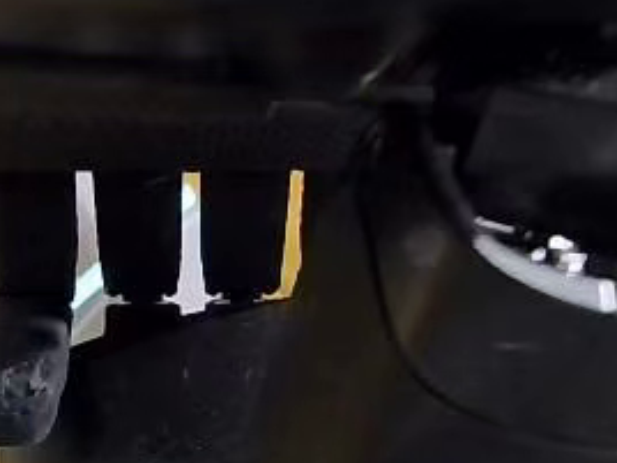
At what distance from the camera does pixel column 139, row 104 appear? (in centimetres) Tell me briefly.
The camera is separated from pixel column 139, row 104 by 6.1 centimetres.
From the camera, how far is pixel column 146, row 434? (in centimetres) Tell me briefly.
Pixel column 146, row 434 lies at roughly 11.7 centimetres from the camera.
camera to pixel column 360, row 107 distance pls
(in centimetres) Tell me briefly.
The estimated depth of pixel column 360, row 107 from the camera is 6.3 centimetres.
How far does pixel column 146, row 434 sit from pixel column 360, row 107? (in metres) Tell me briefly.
The distance separating pixel column 360, row 107 and pixel column 146, row 434 is roughly 0.078 metres.
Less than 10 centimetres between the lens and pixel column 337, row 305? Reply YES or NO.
YES
